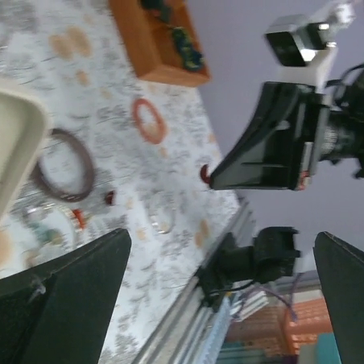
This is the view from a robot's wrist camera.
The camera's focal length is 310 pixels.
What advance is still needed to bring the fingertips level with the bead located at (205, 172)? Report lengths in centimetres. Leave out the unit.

12.0

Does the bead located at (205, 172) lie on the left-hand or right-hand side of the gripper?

left

